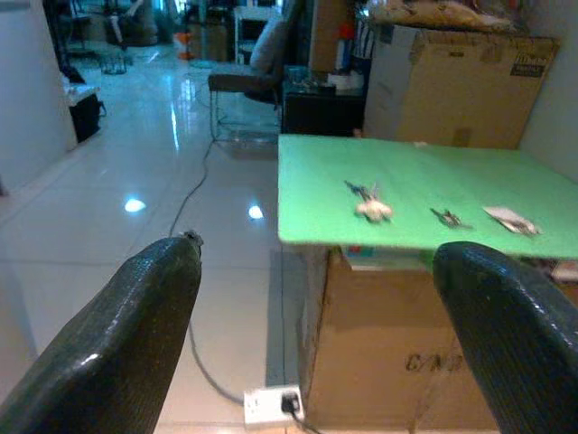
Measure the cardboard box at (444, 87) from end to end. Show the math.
Real size ~ 43.6 cm
Edge pixels: (369, 81), (537, 95)
Size in the image = sqrt((537 - 369)**2 + (95 - 81)**2) = 169 px
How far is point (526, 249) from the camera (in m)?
0.529
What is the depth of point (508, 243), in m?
0.536
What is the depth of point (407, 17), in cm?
91.1
